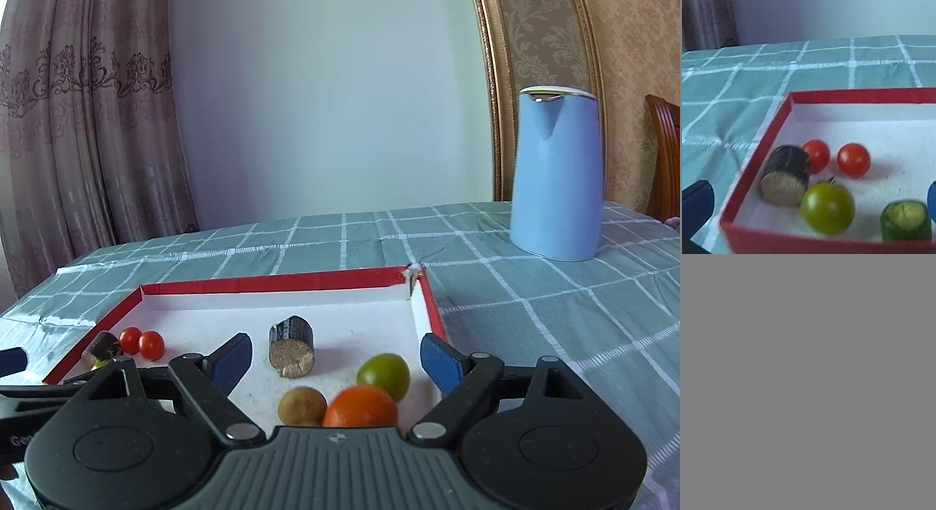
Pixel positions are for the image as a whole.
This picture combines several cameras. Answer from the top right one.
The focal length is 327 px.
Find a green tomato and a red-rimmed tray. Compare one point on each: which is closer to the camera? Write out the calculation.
Green tomato: pixel (827, 207), depth ≈ 19.1 cm
Red-rimmed tray: pixel (831, 250), depth ≈ 16.4 cm
Compare the depths: 16.4 < 19.1
Closer: red-rimmed tray
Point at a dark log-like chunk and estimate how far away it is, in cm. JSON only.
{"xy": [786, 181], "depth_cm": 22.0}
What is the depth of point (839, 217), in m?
0.19
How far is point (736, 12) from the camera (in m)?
1.31
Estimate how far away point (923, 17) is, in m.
1.07
